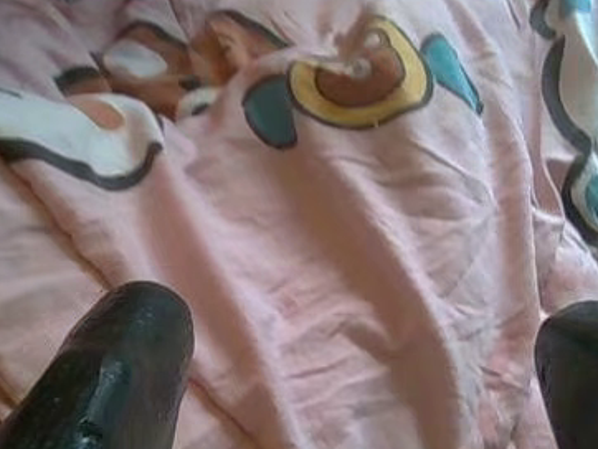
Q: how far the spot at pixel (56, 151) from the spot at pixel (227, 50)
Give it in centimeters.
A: 20.0 centimeters
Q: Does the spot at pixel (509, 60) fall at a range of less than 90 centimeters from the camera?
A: yes
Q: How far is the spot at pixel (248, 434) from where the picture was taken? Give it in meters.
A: 0.237 meters
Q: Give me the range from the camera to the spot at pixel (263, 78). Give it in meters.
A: 0.377 meters
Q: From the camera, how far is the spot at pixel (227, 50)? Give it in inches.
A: 18.1 inches
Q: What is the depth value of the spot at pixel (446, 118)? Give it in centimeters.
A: 33.8 centimeters
